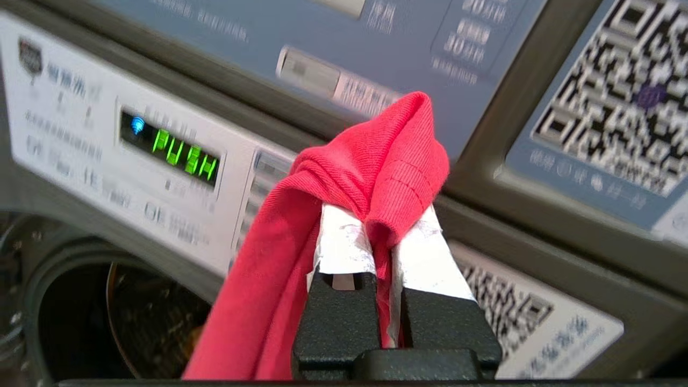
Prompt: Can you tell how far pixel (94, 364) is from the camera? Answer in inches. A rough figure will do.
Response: 22 in

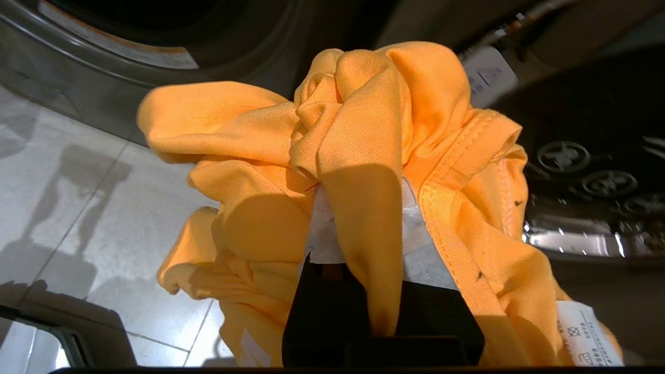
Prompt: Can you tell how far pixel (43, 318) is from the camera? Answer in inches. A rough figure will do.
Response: 25 in

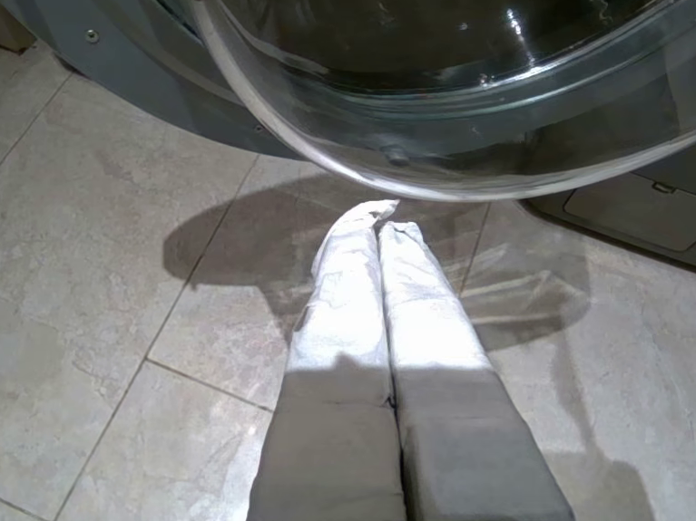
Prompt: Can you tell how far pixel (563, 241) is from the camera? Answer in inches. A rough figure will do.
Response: 32 in

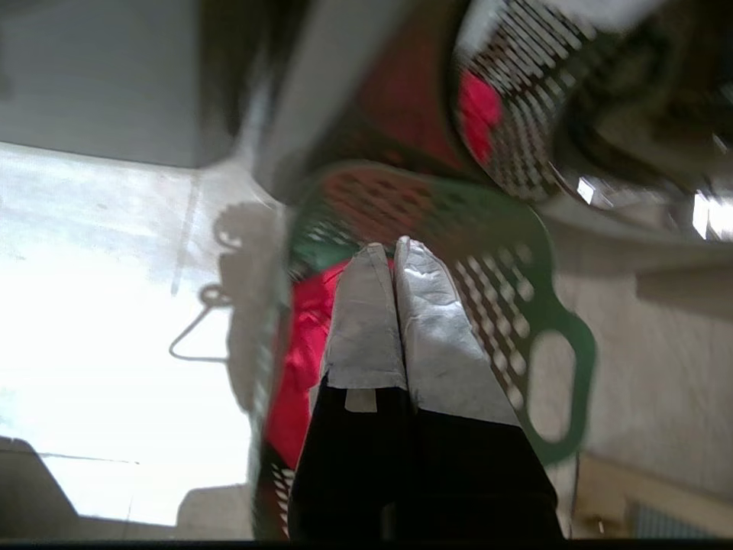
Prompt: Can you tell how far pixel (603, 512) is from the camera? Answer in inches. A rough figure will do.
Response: 31 in

